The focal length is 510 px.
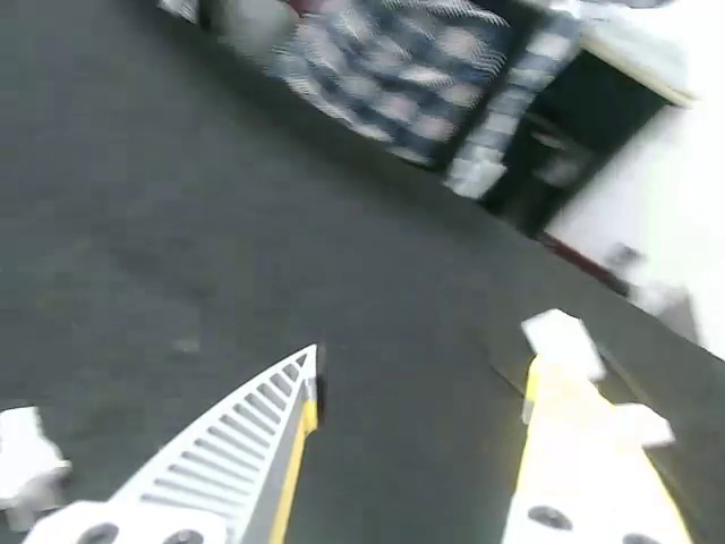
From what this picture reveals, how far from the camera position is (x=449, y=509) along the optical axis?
0.925 ft

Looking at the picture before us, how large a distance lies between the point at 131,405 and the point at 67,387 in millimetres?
31

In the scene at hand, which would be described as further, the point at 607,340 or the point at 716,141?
the point at 716,141

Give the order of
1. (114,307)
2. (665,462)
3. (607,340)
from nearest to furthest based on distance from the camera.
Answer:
1. (114,307)
2. (665,462)
3. (607,340)

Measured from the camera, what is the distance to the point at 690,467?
368 mm

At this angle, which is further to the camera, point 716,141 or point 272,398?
point 716,141

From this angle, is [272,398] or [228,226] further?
[228,226]

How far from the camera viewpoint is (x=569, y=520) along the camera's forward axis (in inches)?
2.84

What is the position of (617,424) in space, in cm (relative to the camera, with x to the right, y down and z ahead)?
(4.8, 2.8, 9.4)

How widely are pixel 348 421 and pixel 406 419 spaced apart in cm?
3.7

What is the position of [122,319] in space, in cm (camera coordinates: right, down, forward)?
(-12.4, 2.8, 28.1)

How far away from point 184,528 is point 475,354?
1.009 ft

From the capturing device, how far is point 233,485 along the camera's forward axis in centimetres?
8.2

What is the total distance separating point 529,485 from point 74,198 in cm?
31.7

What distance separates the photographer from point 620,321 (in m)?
0.441

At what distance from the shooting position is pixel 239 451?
0.293ft

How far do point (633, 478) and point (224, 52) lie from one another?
1.572 ft

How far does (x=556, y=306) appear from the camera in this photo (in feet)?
1.383

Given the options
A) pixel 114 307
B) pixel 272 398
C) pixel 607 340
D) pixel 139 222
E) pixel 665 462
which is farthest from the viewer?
pixel 607 340

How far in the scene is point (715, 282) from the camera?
113.8 centimetres

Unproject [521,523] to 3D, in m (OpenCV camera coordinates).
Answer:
(0.024, 0.036, 0.073)

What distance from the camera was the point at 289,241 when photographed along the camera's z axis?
359 millimetres

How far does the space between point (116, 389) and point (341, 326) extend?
0.441 ft
